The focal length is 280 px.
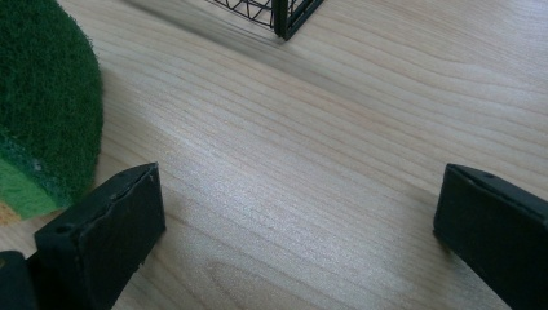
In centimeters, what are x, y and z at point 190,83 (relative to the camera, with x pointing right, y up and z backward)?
(-3.7, 3.2, -12.4)

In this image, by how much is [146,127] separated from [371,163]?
0.297 ft

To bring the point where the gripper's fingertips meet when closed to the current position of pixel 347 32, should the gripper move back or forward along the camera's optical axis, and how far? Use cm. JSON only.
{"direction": "forward", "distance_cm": 2.5}

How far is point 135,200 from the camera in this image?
68 millimetres

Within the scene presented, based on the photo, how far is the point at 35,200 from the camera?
0.082 meters

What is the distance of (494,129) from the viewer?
112mm

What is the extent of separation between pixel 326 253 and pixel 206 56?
0.101 metres

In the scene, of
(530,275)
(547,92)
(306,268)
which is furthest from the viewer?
(547,92)

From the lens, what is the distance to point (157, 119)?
0.116m

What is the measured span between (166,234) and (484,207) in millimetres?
93

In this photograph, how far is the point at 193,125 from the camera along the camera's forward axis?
11.4 cm

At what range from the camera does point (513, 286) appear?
0.062 m

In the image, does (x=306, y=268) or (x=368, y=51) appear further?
(x=368, y=51)

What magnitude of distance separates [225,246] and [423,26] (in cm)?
13.9

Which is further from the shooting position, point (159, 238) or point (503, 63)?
point (503, 63)

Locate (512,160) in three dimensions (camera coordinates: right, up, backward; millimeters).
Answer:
(91, -2, -106)

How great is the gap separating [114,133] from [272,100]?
2.59 inches

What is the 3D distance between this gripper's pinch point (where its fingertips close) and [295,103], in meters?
0.029

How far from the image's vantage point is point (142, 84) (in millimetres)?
124

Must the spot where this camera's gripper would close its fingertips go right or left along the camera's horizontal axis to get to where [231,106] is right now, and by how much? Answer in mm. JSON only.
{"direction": "left", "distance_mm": 26}

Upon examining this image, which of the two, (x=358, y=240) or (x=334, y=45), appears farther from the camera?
(x=334, y=45)

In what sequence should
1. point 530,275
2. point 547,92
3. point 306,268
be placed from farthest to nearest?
point 547,92, point 306,268, point 530,275

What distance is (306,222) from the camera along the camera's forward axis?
0.317ft

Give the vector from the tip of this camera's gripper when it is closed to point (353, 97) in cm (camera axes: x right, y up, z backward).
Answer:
(2.5, 3.1, -0.8)

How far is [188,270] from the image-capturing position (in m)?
0.090

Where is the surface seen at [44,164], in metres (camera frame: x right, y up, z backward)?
(-0.062, -0.003, -0.076)

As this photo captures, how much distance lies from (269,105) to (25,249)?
0.099m
